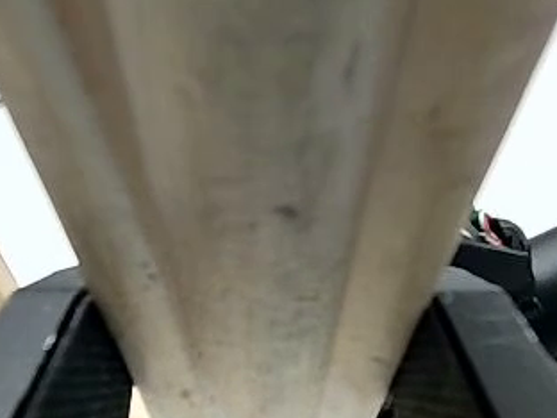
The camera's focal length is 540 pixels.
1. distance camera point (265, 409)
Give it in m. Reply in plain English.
Point (265, 409) is at a depth of 0.080 m.
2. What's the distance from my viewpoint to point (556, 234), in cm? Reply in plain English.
In this image, the depth of point (556, 234) is roughly 22.0 cm.
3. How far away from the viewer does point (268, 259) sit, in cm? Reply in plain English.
Seen from the camera, point (268, 259) lies at a depth of 5.8 cm.
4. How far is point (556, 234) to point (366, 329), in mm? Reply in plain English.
The segment joining point (556, 234) and point (366, 329) has a length of 180 mm.
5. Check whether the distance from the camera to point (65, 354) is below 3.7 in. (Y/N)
Y
